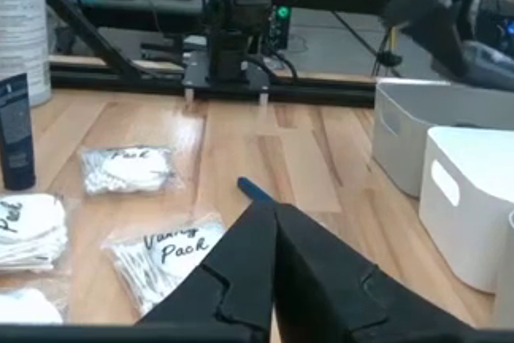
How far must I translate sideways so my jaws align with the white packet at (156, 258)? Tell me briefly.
Looks like 6.2cm to the left.
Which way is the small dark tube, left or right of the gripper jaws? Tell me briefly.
left
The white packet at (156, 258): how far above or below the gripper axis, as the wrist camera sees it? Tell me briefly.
14.8cm down in the wrist view.
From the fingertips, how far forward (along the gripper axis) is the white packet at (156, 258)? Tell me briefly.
Around 20.5cm to go.
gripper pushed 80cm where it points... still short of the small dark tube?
No.
